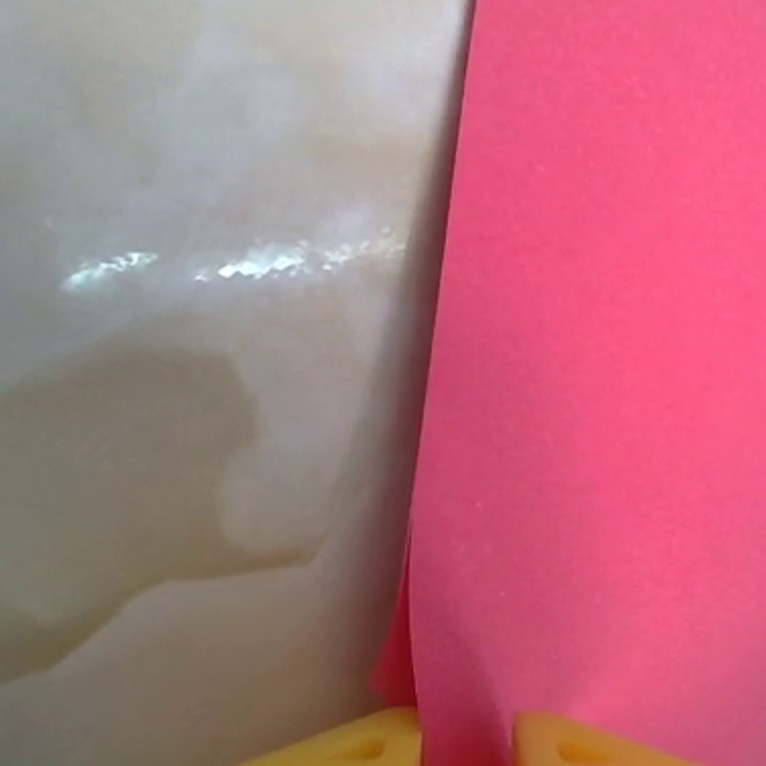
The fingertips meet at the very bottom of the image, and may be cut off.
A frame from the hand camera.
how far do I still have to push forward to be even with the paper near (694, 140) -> Around 43 millimeters
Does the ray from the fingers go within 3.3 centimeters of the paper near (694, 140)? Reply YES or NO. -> NO
